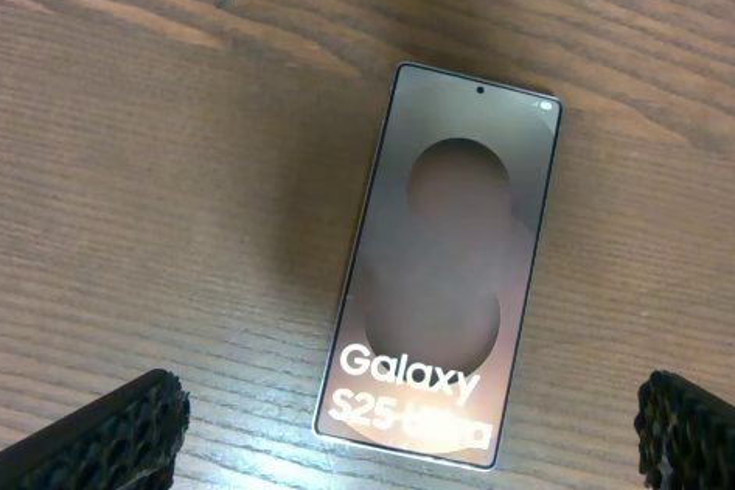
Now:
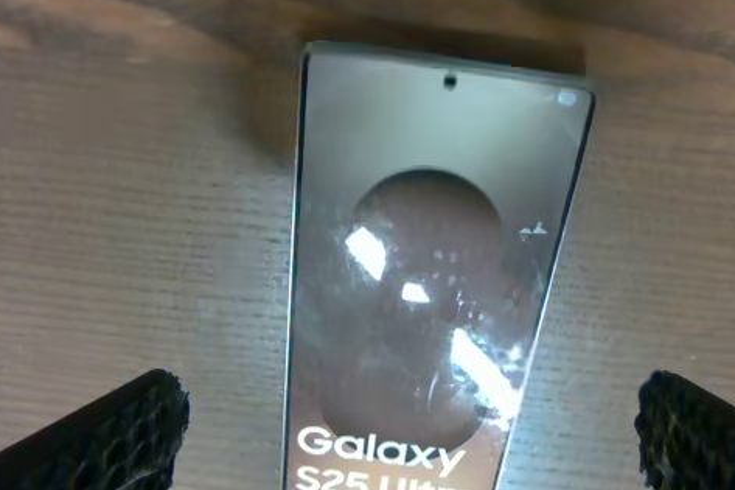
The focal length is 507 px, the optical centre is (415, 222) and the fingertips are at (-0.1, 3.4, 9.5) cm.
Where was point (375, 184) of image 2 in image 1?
[430, 145]
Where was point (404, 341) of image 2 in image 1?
[439, 267]
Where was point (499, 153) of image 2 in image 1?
[507, 134]
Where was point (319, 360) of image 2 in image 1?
[372, 279]
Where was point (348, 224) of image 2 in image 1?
[410, 172]
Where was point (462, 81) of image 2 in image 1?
[487, 90]
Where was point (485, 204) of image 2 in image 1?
[498, 165]
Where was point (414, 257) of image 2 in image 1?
[452, 198]
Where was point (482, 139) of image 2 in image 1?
[497, 124]
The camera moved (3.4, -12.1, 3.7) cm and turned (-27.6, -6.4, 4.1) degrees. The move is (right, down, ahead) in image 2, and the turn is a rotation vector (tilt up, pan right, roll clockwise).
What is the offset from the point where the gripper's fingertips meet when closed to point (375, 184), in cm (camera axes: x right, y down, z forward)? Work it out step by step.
Match in image 1: (430, 145)
Lens distortion: small
Without the rotation = (430, 145) rotated by (27.6, 6.4, -4.1) degrees = (481, -156)
Parallax in y = -156 - 184 = -340 px
Pixels from centre = -156 - 222 = -378 px
Depth = (focal length × move down - pixels from centre × move ahead) / parallax = (507 × (-12.1) - (-378) × 3.7) / (-340) = (-6134.7 - (-1398.6)) / (-340) = -4736.1 / (-340) = 13.9 cm
Right of the camera = (x - centre x) × depth / focal length = (375 - 415) × 13.9 / 507 = -1.1 cm
Down from the camera = (y - centre y) × depth / focal length = (184 - 222) × 13.9 / 507 = -1.0 cm
From the fingertips = (right, down, depth) - fingertips = (-1.1, -1.0, 13.9) - (-0.1, 3.4, 9.5) = (-1.0, -4.4, 4.4) cm
Between the fingers? no
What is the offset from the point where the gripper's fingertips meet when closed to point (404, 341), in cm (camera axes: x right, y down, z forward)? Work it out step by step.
Match in image 1: (439, 267)
Lens distortion: small
Without the rotation = (439, 267) rotated by (27.6, 6.4, -4.1) degrees = (496, 6)
Parallax in y = 6 - 341 = -335 px
Pixels from centre = 6 - 222 = -216 px
Depth = (focal length × move down - pixels from centre × move ahead) / parallax = (507 × (-12.1) - (-216) × 3.7) / (-335) = (-6134.7 - (-799.2)) / (-335) = -5335.5 / (-335) = 15.9 cm
Right of the camera = (x - centre x) × depth / focal length = (404 - 415) × 15.9 / 507 = -0.3 cm
Down from the camera = (y - centre y) × depth / focal length = (341 - 222) × 15.9 / 507 = 3.7 cm
From the fingertips = (right, down, depth) - fingertips = (-0.3, 3.7, 15.9) - (-0.1, 3.4, 9.5) = (-0.2, 0.3, 6.4) cm
Between the fingers? no
